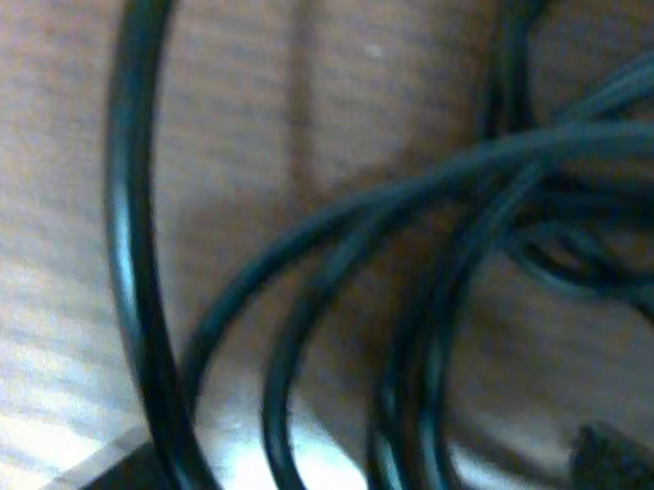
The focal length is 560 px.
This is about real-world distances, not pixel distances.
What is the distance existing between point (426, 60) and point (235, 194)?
0.039 metres

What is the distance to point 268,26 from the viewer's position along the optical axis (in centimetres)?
9.3

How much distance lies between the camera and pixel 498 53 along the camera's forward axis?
0.297 ft

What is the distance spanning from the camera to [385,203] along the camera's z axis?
0.297 ft

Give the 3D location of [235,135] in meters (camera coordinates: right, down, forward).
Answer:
(-0.015, -0.019, 0.096)

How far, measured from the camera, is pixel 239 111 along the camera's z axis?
9.6 cm

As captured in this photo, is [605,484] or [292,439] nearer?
[605,484]

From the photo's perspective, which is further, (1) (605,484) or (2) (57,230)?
(2) (57,230)

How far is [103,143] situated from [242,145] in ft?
0.078

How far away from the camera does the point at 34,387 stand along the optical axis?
104 mm

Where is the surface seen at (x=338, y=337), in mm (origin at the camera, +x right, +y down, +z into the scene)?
(2, 17, 99)

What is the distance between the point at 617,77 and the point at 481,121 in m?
0.023

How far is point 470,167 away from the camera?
8.2 centimetres

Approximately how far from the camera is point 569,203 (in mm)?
85

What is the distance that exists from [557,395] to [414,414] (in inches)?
1.07

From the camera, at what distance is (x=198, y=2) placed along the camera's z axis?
94mm

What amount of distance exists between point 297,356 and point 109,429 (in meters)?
0.038

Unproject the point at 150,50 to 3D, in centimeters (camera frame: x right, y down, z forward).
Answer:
(-2.8, -3.2, 9.4)

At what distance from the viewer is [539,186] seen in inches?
3.36

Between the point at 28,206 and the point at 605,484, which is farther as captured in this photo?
the point at 28,206

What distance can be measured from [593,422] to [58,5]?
0.389 ft
